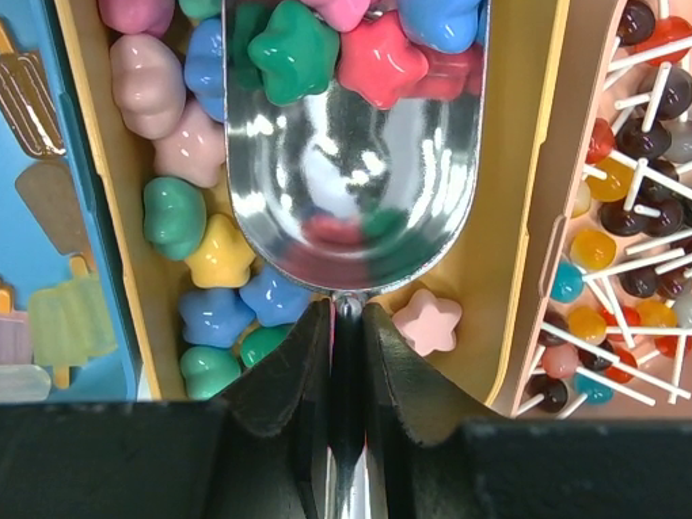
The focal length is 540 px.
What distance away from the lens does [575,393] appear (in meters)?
0.220

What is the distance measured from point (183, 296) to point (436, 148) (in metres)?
0.089

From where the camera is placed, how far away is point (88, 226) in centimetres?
11.7

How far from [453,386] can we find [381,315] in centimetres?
4.7

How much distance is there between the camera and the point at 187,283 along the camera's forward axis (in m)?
0.166

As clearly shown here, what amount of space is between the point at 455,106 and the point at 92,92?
0.255ft

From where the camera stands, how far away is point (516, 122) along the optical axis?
13.3cm

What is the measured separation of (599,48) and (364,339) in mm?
85

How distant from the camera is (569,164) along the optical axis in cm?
13.3

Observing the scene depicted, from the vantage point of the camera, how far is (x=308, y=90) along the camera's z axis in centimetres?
12.4

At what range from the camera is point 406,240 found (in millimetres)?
130

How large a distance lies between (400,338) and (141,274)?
6.7 centimetres

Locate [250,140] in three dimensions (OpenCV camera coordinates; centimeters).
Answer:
(-2.3, -2.8, 12.6)

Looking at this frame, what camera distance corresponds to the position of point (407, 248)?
130 mm

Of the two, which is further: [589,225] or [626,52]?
[589,225]

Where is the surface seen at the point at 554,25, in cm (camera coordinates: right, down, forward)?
(4.6, -5.2, 11.6)

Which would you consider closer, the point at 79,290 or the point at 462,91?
the point at 462,91

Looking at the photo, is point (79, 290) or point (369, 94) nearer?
point (369, 94)

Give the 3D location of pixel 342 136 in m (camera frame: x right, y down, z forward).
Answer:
(-0.001, -0.030, 0.131)

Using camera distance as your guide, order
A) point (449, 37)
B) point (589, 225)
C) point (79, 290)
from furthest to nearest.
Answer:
point (589, 225) → point (79, 290) → point (449, 37)

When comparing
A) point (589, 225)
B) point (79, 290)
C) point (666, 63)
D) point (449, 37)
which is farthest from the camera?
point (589, 225)

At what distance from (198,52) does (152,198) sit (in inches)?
1.51

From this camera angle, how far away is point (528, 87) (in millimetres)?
127
